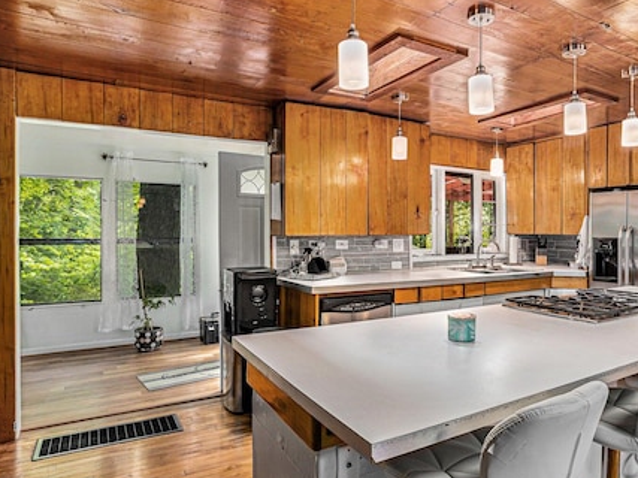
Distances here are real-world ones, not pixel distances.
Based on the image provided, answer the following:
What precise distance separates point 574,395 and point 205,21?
229 cm

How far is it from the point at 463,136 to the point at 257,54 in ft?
9.72

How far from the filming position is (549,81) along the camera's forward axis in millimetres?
3153

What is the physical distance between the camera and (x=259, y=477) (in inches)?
70.4

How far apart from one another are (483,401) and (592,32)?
215 centimetres

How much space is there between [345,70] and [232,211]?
392cm

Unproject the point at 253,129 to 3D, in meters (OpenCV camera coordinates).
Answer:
(-0.52, -0.89, 3.94)

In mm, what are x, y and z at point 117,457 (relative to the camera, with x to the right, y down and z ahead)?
(-1164, 1279, 2908)

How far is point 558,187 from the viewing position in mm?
4864

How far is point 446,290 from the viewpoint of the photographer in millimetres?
3829

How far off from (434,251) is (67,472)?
12.0 feet

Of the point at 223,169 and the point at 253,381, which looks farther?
the point at 223,169

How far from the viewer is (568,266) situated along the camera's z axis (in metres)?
4.95

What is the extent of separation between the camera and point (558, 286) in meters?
4.53

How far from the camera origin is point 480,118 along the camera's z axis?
4.18 m

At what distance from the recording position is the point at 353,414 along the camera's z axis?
1110mm

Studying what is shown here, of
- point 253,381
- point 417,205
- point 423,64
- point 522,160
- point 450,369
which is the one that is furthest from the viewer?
point 522,160

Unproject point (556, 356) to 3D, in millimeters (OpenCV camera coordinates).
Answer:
(794, 392, 1527)

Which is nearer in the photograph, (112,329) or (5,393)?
(5,393)

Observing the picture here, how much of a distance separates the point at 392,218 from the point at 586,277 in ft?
6.61

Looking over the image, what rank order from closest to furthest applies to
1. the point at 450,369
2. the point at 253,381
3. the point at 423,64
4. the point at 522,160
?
the point at 450,369 → the point at 253,381 → the point at 423,64 → the point at 522,160

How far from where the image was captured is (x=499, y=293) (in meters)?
4.12

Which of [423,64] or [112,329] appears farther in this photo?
[112,329]
